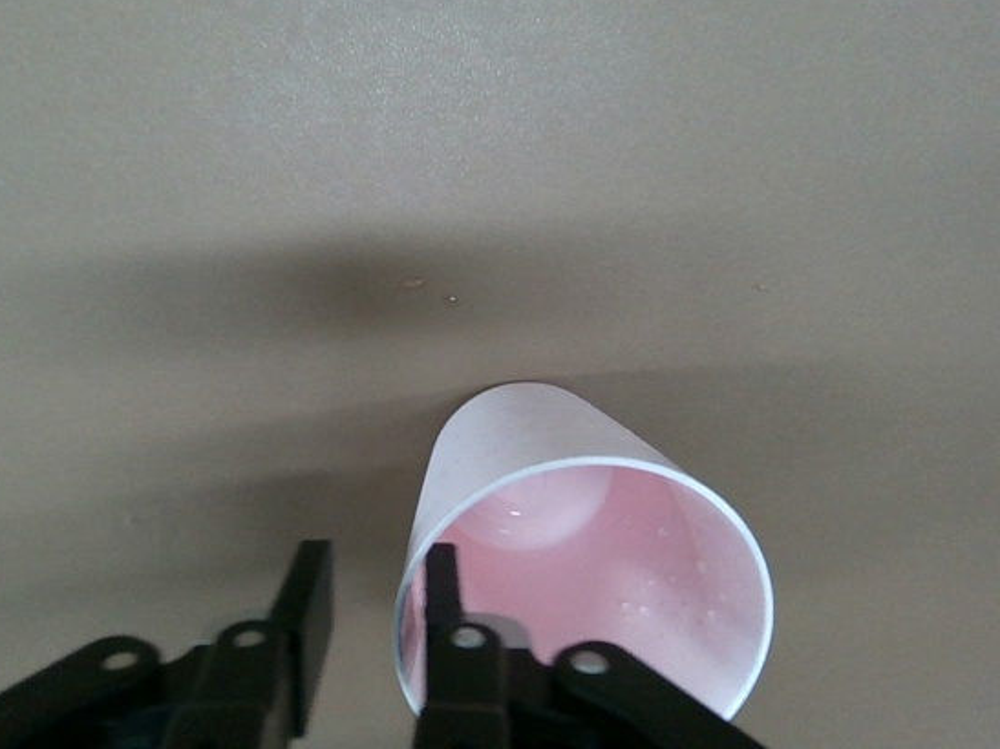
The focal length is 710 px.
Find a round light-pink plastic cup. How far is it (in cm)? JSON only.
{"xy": [584, 538], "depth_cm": 21.4}
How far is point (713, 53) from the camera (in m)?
0.196
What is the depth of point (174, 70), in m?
0.193
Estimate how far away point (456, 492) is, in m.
0.146
